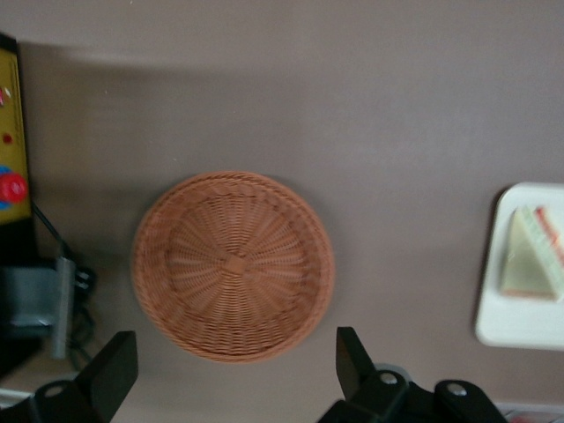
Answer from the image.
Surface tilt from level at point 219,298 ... 0 degrees
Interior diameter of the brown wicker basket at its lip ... 0.28 metres
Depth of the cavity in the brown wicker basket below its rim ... 0.04 metres
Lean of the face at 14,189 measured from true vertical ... 13 degrees
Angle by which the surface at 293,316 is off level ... 49 degrees
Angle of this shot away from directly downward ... 10 degrees
